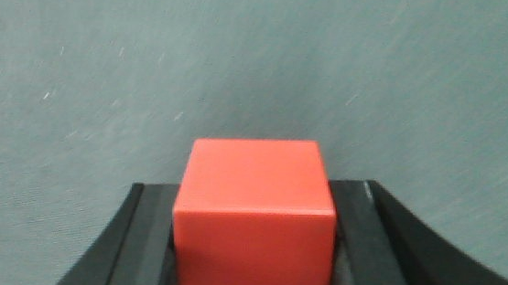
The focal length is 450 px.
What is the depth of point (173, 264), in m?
0.09
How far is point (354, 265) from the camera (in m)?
0.08
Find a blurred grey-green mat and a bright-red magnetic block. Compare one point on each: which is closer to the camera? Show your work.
Blurred grey-green mat: at (249, 14), depth: about 33.5 cm
Bright-red magnetic block: at (254, 224), depth: about 9.4 cm
Depths: 9.4 < 33.5
Closer: bright-red magnetic block
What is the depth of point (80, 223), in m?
0.29
